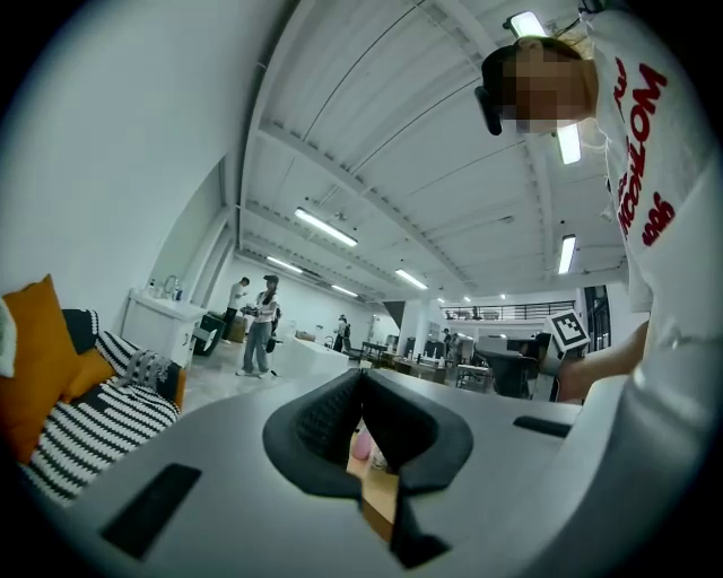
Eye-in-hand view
pixel column 241, row 379 depth value: 1.96 meters.
range offset pixel column 429, row 330 behind pixel column 391, row 158: 3.36 meters.
distant one of pixel column 379, row 341, pixel column 287, row 175: Pixel column 379, row 341.
estimated depth of pixel column 251, row 382: 2.04 meters.
camera range to pixel column 296, row 203: 2.84 meters.
pixel column 287, row 175–pixel column 429, row 330 distance: 5.31 meters.
Euclidean pixel column 391, row 158–pixel column 379, row 341: 5.18 meters.
